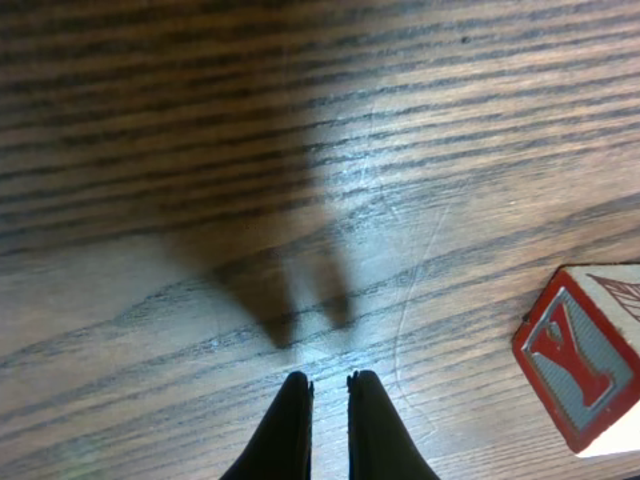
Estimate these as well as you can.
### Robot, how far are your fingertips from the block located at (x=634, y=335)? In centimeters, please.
6.3 centimetres

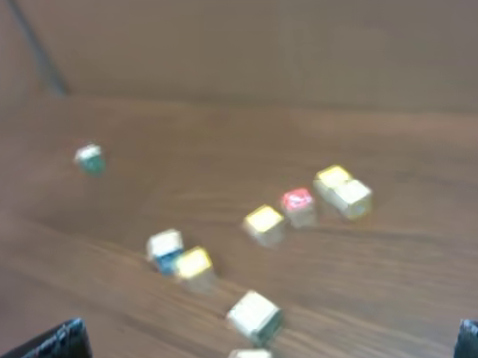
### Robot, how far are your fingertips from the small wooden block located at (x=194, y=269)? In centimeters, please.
30.1 centimetres

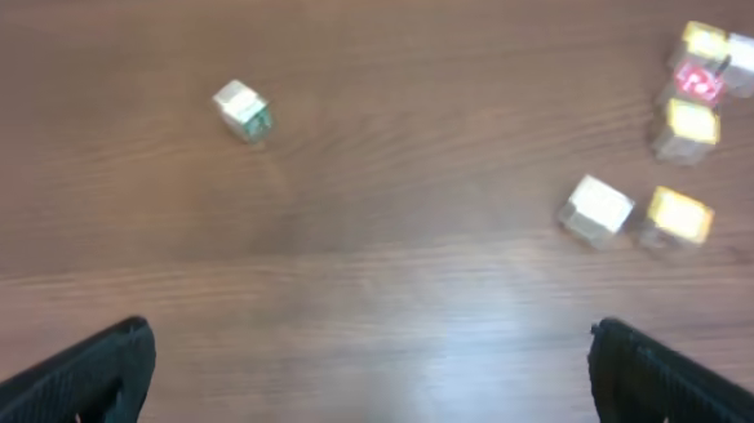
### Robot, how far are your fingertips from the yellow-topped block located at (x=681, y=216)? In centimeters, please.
28.8 centimetres

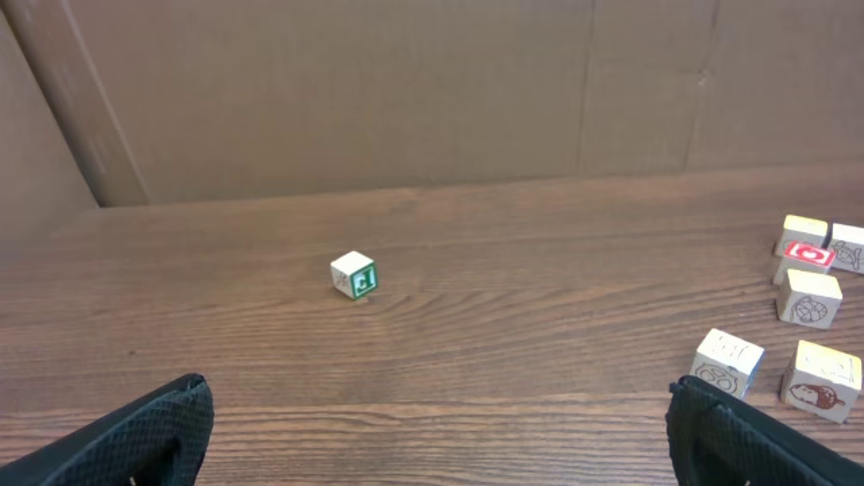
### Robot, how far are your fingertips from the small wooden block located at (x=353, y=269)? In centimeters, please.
30.4 centimetres

